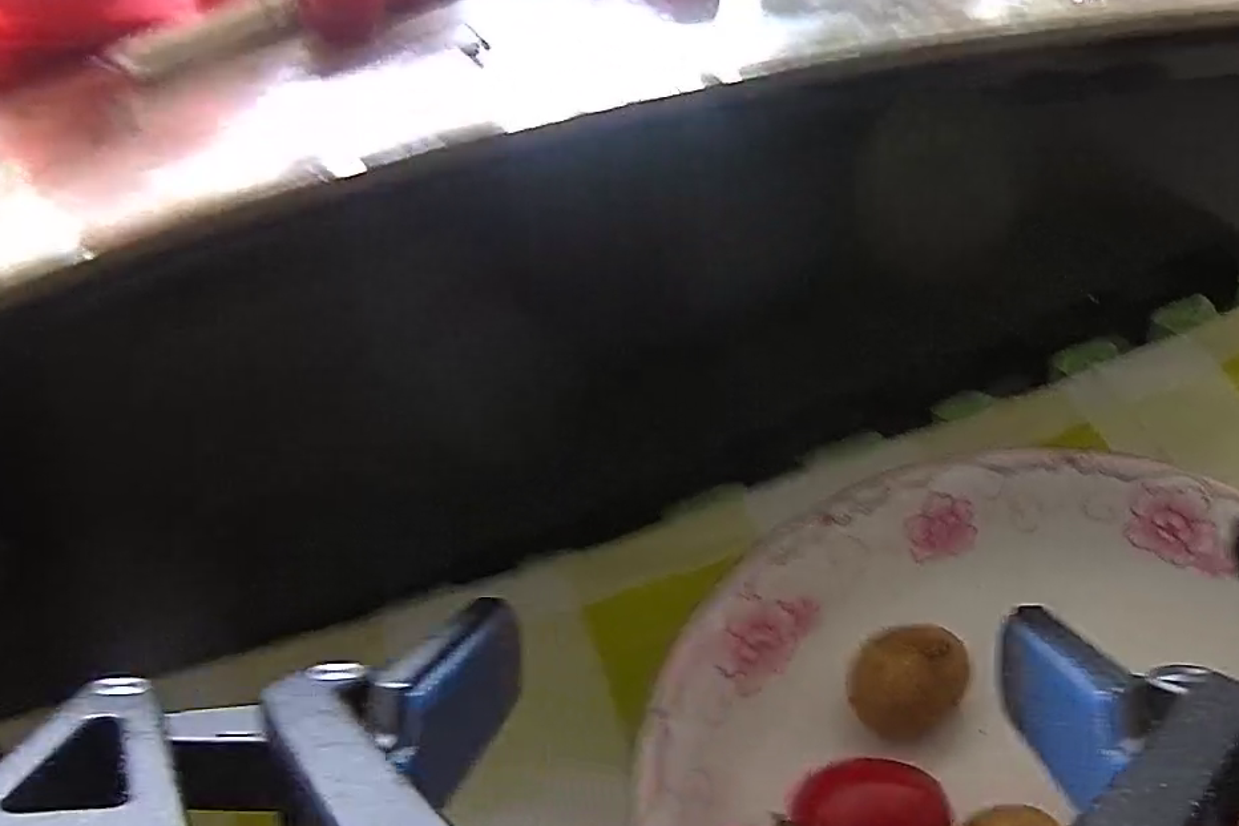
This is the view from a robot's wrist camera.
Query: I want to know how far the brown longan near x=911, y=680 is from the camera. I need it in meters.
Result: 0.212 m from the camera.
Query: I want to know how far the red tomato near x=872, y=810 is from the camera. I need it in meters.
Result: 0.186 m from the camera.
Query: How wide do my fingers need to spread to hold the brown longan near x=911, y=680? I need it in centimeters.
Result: Roughly 2.9 cm.
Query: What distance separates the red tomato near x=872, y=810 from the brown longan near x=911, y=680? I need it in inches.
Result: Straight line: 1.4 in.
